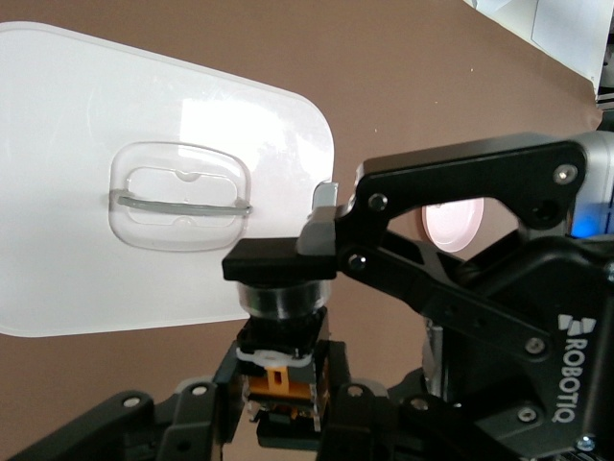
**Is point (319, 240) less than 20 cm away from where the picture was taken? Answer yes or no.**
yes

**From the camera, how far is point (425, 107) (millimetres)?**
694 mm

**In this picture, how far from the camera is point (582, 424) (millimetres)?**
119 mm

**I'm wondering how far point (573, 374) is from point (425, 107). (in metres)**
0.658 m

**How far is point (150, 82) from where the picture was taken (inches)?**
12.0 in

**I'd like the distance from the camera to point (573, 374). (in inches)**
4.6 in

